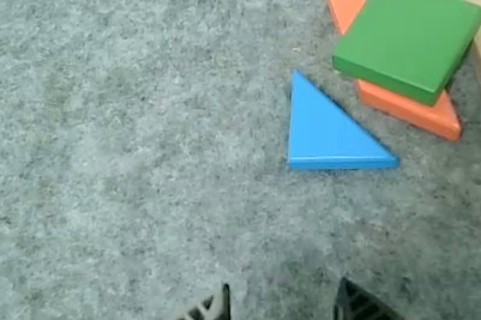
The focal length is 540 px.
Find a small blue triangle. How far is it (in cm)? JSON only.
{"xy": [328, 139], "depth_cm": 16.1}
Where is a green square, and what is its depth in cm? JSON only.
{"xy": [410, 35], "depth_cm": 16.3}
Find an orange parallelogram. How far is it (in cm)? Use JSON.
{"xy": [439, 119], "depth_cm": 15.8}
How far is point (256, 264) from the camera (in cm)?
15.4
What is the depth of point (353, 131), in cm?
16.1
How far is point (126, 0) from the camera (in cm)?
18.7
